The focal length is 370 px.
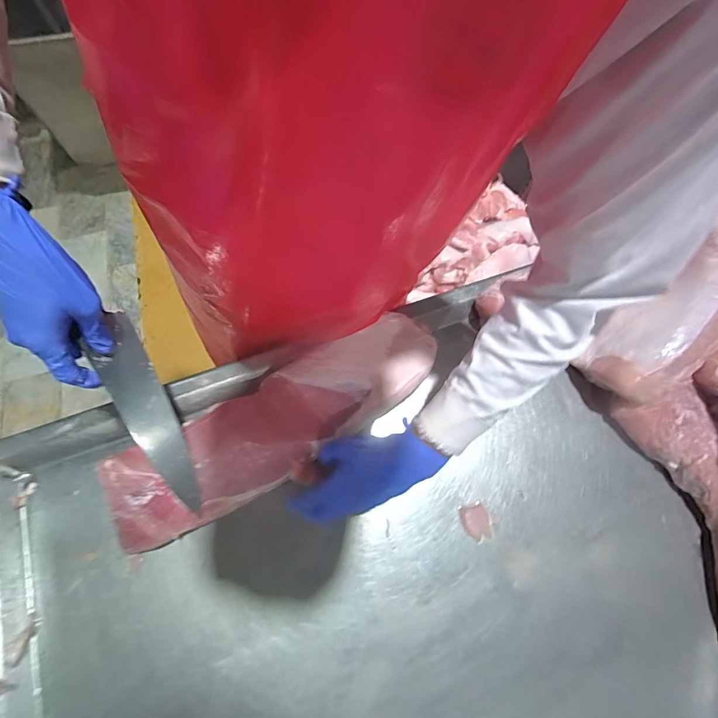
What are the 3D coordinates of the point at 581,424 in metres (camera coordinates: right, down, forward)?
(0.339, 0.099, 0.566)

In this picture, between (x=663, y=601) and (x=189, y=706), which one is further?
(x=663, y=601)

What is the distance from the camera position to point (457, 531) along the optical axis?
50.3 cm

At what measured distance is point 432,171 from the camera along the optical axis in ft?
0.76

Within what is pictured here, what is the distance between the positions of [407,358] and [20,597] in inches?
21.47

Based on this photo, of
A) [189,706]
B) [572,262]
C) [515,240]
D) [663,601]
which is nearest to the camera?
[572,262]

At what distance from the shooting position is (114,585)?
453 millimetres

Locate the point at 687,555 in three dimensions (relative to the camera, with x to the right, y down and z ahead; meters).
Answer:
(0.463, 0.277, 0.524)

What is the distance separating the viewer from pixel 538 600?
481 millimetres

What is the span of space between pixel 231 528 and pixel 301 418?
6.54 inches

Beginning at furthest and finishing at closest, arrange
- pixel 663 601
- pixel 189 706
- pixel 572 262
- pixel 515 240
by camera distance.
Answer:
1. pixel 515 240
2. pixel 663 601
3. pixel 189 706
4. pixel 572 262

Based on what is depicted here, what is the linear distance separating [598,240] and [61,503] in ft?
2.16

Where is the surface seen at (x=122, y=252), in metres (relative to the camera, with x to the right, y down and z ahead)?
(-1.050, -0.471, 1.648)

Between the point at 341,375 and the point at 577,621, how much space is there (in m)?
0.43

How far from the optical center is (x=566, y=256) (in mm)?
295

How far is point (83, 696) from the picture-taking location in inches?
16.24

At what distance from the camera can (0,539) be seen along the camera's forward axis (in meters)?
0.45

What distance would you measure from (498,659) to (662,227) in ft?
1.63

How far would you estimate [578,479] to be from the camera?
54.0cm

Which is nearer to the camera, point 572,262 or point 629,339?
point 572,262

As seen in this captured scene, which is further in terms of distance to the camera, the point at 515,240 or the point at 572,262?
the point at 515,240

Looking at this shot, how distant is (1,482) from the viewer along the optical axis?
472 mm

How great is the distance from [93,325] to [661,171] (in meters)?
0.45
